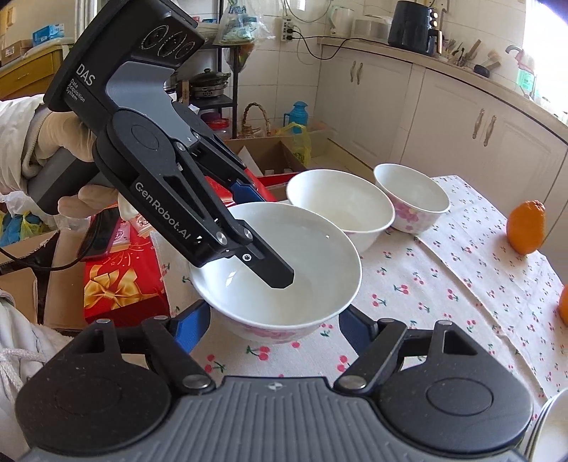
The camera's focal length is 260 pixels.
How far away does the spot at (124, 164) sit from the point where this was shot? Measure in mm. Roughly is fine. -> 92 mm
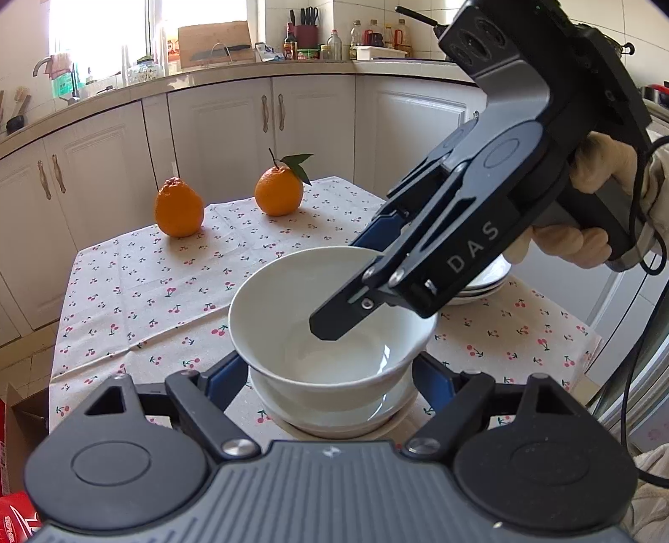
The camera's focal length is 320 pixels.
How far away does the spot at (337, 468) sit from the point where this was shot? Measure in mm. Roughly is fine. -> 51 mm
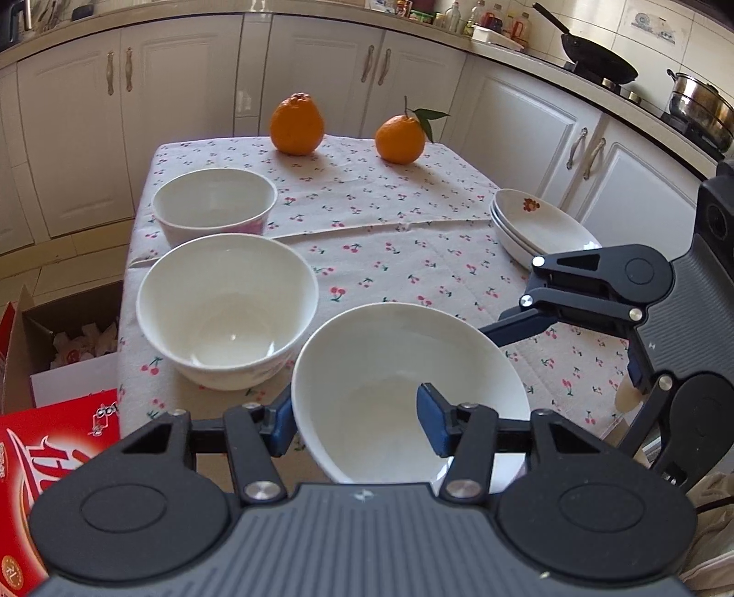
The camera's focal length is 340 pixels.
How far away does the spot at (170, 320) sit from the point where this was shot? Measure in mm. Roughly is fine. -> 192 mm
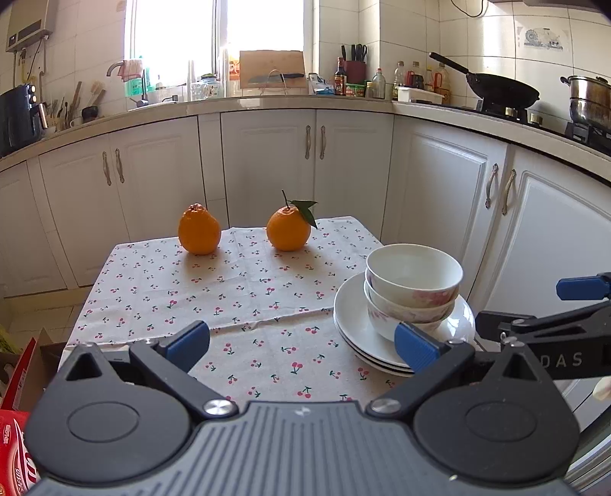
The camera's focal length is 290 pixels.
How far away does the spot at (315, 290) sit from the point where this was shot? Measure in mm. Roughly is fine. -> 435 mm
